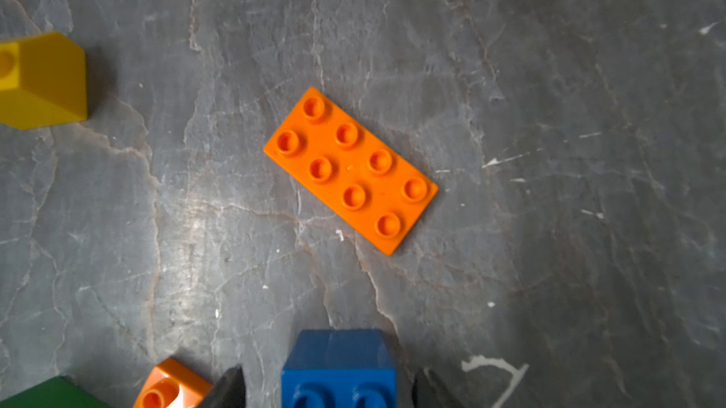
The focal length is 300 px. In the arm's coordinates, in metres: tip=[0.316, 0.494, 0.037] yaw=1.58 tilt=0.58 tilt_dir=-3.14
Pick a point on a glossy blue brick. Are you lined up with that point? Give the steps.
Glossy blue brick: pixel (338, 401)
Where the gripper would land: (335, 382)
Offset right in the image: about 0.001 m
Offset up in the image: about 0.004 m
Image right, in the arm's axes = (cos(yaw), sin(yaw)) = (cos(1.58), sin(1.58)) = (-0.009, 1.000)
Image up, in the arm's axes = (-sin(yaw), cos(yaw)) = (-1.000, -0.009)
Move = offset right * image right + offset up * image up = 0.001 * (-0.009, 1.000) + 0.004 * (-1.000, -0.009) = (-0.004, 0.001) m
Target = tip + move = (0.316, 0.494) + (-0.004, 0.001) = (0.312, 0.495) m
Length of the move = sqrt((-0.004)^2 + 0.001^2) = 0.004 m
Lined up (within 0.02 m)? 0.004 < 0.02, so yes
